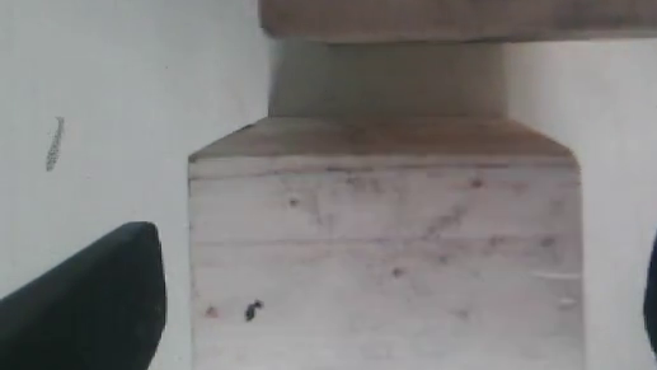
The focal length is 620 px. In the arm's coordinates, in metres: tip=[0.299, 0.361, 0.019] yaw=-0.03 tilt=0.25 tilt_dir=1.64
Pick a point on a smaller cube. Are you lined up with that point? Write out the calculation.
Smaller cube: pixel (383, 248)
Spot straight below the gripper: (402, 264)
Error right in the picture: about -0.003 m
Error up in the picture: about 0.014 m
Picture right, in the arm's axes = (cos(yaw), sin(yaw)) = (cos(-0.03), sin(-0.03)) = (1.000, -0.030)
Picture up, in the arm's axes = (-sin(yaw), cos(yaw)) = (0.030, 1.000)
Move = error right * picture right + error up * picture up = -0.003 * (1.000, -0.030) + 0.014 * (0.030, 1.000) = (-0.003, 0.014) m
Target = tip + move = (0.299, 0.361) + (-0.003, 0.014) = (0.296, 0.375) m
Distance to move = sqrt((-0.003)^2 + 0.014^2) = 0.014 m
Lined up (within 0.02 m)? 0.014 < 0.02, so yes
